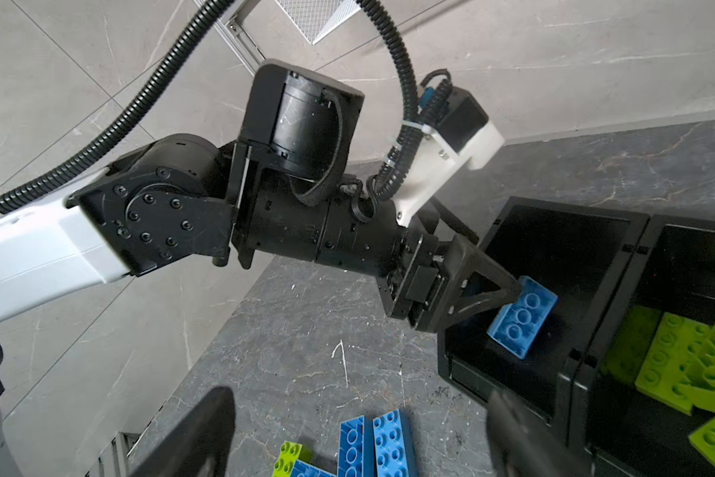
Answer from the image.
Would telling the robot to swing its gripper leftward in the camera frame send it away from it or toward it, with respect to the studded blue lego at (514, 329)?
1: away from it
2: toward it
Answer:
1
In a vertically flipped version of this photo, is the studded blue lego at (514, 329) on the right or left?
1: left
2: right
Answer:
2
